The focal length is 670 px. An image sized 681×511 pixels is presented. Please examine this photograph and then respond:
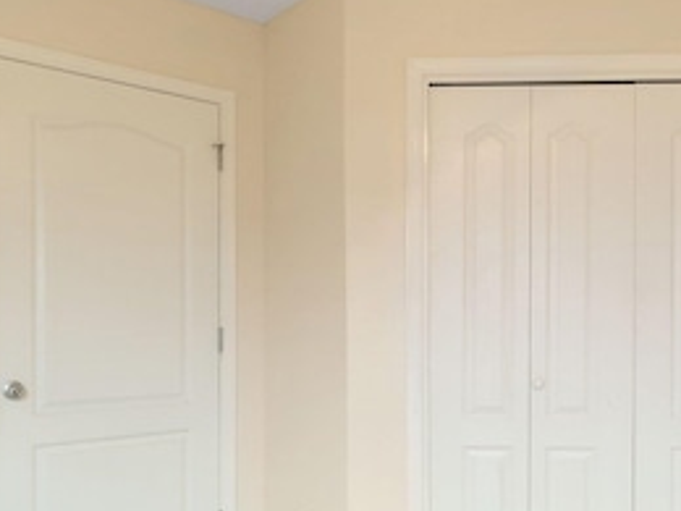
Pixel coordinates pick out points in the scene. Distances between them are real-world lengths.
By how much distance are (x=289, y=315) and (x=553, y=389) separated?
113 cm

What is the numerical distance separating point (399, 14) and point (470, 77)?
36cm

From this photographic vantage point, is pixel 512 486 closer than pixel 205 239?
Yes

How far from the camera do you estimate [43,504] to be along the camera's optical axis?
250 centimetres

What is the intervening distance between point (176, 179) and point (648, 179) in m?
1.85

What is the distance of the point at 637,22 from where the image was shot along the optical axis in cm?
249

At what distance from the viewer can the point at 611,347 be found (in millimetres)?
2383

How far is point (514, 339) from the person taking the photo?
2.46m

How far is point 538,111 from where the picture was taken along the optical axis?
2.53 metres

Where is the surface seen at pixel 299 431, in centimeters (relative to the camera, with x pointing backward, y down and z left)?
(-275, 74, 15)

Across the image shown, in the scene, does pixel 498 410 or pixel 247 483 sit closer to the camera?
pixel 498 410

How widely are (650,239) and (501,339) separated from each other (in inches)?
26.3

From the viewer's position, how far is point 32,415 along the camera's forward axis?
2502 mm

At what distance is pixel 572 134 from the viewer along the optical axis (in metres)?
2.50

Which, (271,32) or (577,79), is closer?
(577,79)

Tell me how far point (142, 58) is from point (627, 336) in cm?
216

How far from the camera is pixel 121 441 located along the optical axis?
2657 mm

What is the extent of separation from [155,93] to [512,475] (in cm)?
205

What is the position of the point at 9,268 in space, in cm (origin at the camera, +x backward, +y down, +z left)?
(-251, 6, 114)

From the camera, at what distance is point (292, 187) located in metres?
2.88

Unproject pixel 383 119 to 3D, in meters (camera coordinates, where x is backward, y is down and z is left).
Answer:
(-2.61, -0.50, -0.18)
